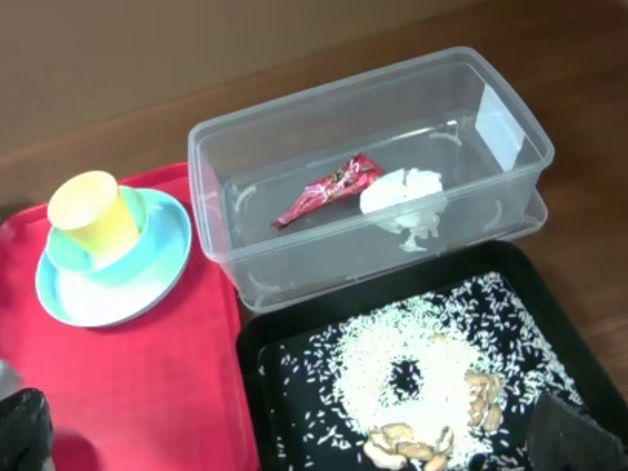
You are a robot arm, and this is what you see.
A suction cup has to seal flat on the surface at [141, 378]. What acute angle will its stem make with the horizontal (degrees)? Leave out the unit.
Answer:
90
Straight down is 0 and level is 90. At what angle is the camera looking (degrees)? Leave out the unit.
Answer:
37
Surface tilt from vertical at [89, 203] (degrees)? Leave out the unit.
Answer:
89
